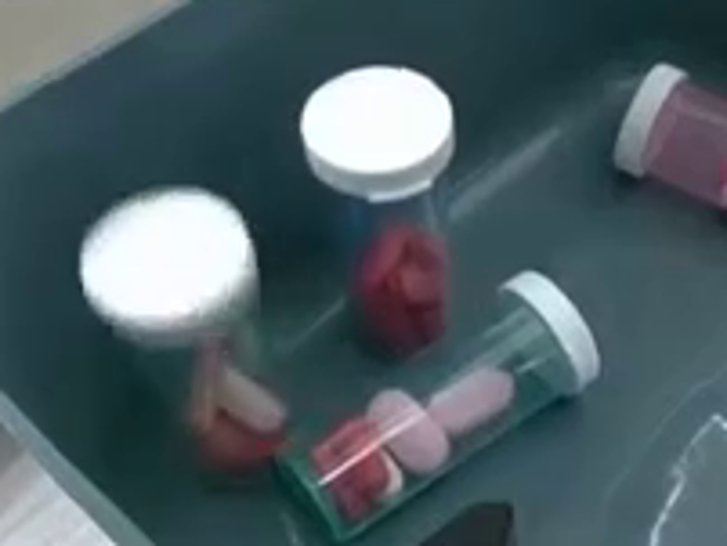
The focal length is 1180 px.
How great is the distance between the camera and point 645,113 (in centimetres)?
26.3

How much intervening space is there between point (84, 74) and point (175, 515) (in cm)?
8.5

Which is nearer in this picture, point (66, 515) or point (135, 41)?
point (135, 41)

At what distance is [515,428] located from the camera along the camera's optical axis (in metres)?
0.24

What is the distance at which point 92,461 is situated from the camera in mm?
233

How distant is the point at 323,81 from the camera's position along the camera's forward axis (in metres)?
0.24

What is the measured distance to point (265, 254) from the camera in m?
0.25

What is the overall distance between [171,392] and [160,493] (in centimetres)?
4.0

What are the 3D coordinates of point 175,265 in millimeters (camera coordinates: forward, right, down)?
(195, -29, -1)

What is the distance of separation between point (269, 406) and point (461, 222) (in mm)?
75

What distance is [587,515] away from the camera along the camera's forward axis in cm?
22.7

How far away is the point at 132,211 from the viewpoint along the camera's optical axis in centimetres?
20.6

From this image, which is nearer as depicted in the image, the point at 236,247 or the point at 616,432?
the point at 236,247

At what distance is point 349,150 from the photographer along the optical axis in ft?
0.68

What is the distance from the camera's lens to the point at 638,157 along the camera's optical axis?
0.869ft

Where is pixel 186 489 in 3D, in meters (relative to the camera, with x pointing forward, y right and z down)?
(0.238, -0.034, 0.043)

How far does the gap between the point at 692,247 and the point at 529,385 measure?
55mm

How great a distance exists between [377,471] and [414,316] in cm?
3.3

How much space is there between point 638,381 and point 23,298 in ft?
0.40

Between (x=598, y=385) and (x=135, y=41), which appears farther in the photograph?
(x=598, y=385)

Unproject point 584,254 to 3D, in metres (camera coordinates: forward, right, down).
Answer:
(0.264, 0.050, -0.004)
